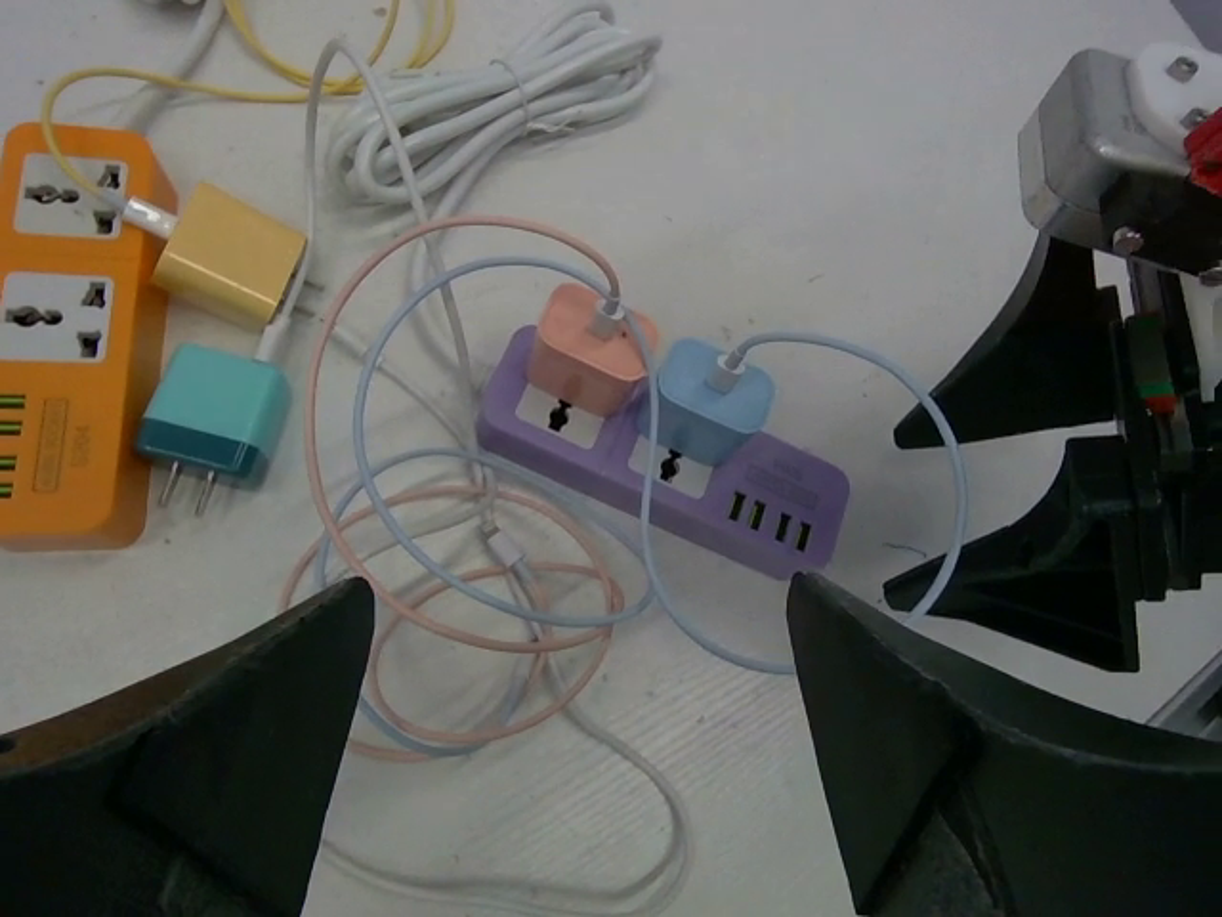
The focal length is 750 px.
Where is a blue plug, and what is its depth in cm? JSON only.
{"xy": [716, 400], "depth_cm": 26.7}
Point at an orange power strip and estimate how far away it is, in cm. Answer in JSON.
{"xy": [67, 335], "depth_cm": 25.9}
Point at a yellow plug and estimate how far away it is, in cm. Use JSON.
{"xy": [230, 256], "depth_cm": 28.0}
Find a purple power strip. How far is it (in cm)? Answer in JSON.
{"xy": [659, 469], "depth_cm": 30.1}
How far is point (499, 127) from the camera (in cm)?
34.1
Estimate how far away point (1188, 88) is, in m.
0.160
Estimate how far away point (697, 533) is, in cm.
31.4
